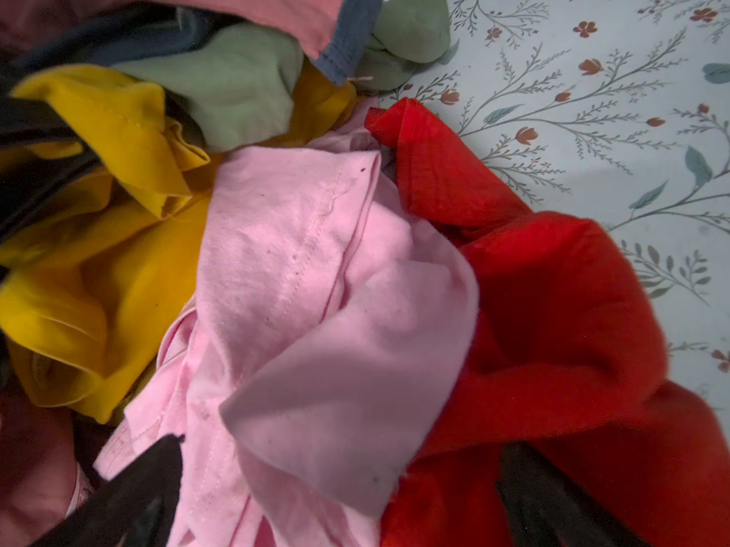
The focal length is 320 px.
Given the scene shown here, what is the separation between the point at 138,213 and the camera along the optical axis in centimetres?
15.4

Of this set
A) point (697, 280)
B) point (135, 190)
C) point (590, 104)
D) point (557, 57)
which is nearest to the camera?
point (135, 190)

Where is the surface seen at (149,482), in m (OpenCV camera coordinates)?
(-0.051, 0.046, 0.073)

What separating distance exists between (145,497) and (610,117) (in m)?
0.330

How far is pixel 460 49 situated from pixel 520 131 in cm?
10.6

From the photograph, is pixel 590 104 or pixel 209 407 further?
pixel 590 104

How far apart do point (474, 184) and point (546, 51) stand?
162 mm

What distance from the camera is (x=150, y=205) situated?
0.432ft

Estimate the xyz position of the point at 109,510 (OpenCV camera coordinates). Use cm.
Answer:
(-5.2, 4.5, 6.1)

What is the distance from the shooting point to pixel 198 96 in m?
0.133

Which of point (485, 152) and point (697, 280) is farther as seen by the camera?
point (485, 152)

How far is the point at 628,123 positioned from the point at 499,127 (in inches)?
3.34

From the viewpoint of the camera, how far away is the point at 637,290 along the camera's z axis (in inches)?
4.25

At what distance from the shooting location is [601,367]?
86mm

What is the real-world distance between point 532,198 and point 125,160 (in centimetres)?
24.7

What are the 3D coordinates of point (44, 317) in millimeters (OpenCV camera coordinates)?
(-130, 17, 121)

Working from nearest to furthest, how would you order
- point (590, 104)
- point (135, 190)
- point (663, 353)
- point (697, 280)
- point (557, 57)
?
point (663, 353), point (135, 190), point (697, 280), point (590, 104), point (557, 57)

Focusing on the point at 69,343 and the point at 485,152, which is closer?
the point at 69,343

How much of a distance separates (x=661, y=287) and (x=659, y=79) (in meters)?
0.152

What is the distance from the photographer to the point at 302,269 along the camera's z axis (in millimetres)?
135

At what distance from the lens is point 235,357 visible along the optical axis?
0.383ft

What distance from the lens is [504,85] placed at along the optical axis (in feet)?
0.918

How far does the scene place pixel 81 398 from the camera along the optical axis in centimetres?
15.9
